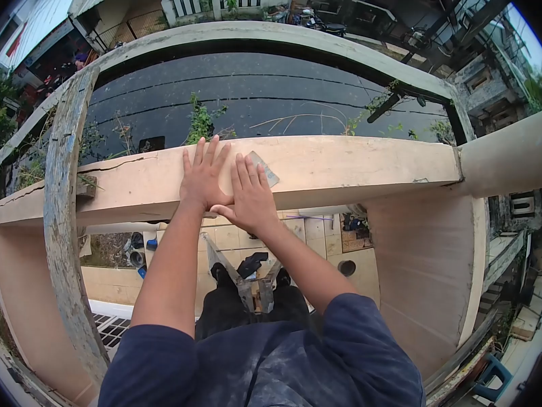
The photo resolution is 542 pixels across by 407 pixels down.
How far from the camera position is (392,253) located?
46.81 inches

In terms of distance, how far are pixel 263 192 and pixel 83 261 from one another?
5205 millimetres

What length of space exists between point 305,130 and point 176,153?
0.577 metres

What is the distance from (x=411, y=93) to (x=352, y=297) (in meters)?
1.205

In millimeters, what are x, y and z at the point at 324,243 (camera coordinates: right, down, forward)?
(1064, 791, 3944)

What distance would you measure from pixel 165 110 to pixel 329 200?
1599mm

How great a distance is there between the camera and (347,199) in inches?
67.47

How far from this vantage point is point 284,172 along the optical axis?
494mm

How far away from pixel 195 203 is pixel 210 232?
336.2cm

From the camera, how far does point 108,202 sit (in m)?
0.436

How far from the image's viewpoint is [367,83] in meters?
0.915

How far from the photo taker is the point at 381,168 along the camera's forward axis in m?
0.525

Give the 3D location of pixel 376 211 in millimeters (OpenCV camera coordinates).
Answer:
(792, 61, 1420)

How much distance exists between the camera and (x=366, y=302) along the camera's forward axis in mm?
337

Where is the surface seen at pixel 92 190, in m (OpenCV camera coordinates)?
(-0.504, -0.036, 0.427)

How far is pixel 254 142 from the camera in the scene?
49.9 cm

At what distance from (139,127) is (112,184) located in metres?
0.490

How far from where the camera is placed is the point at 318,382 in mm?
185
